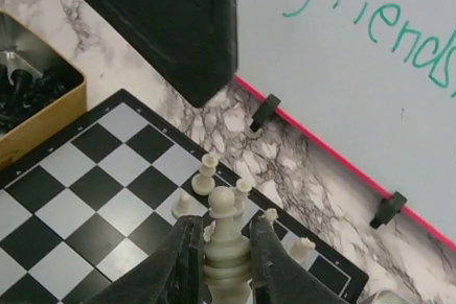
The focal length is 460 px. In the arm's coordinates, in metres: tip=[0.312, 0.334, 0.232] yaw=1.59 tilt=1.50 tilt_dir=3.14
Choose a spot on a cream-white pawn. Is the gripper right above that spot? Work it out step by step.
Cream-white pawn: pixel (212, 160)
Spot straight below the gripper: (228, 226)
Gap right in the picture ≈ 0.026 m, after correcting for the viewing angle (in raw pixels, the point is left of the landing spot)
Gap up in the picture ≈ 0.144 m
Picture right, in the arm's axes = (cos(yaw), sin(yaw)) = (cos(1.59), sin(1.59)) = (-0.019, 1.000)
Picture up, in the arm's axes = (-sin(yaw), cos(yaw)) = (-1.000, -0.019)
Move = gap right × picture right + gap up × picture up = 0.026 × (-0.019, 1.000) + 0.144 × (-1.000, -0.019) = (-0.144, 0.023) m
Target = tip + move = (0.312, 0.334) + (-0.144, 0.023) = (0.168, 0.357) m
Length of the move = √((-0.144)² + 0.023²) = 0.146 m
Lined up (within 0.02 m)? 0.146 ≥ 0.02, so no
